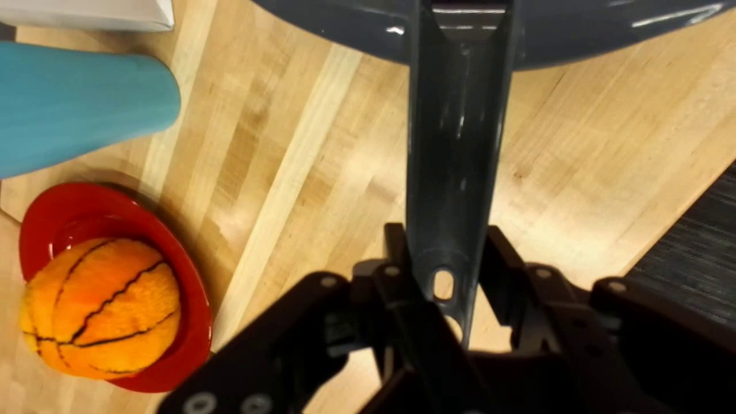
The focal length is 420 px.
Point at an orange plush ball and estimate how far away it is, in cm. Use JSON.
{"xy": [107, 311], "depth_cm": 37.7}
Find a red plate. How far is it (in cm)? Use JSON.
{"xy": [198, 321], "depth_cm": 44.7}
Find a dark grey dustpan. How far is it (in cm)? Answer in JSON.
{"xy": [457, 144], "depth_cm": 15.9}
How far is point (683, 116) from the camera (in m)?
0.280
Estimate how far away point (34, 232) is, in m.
0.475
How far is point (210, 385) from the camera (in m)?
0.081
